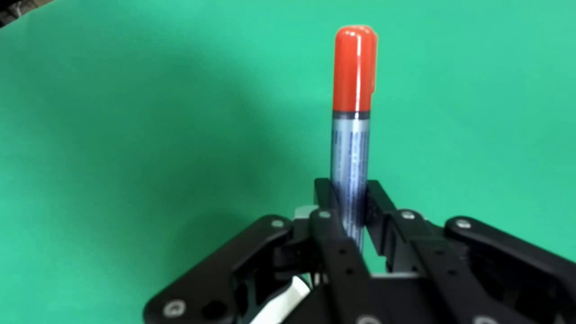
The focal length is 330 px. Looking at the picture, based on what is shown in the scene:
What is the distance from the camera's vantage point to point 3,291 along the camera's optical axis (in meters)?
0.278

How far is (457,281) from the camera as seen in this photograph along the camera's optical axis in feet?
0.278

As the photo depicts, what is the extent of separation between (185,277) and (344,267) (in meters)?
0.045

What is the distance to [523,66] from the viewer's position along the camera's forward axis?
15.91 inches

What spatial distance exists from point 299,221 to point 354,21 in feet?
1.076

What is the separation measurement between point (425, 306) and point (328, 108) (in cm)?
28.8

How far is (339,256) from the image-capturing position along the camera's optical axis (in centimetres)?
9.5

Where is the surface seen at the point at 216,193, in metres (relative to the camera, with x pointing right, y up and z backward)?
(-0.071, -0.029, -0.320)

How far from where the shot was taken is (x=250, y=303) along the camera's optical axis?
10.3 centimetres

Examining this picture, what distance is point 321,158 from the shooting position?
0.342 meters

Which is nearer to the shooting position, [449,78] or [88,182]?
[88,182]

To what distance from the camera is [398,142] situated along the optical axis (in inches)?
14.08

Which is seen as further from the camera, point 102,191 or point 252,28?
point 252,28

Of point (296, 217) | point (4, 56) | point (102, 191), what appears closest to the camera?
point (296, 217)

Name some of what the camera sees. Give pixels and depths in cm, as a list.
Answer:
- marker (350, 130): 15.3 cm

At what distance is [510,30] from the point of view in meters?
0.415

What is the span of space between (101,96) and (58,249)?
149 mm

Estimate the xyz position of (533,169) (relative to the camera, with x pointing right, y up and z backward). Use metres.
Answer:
(0.276, -0.007, -0.374)
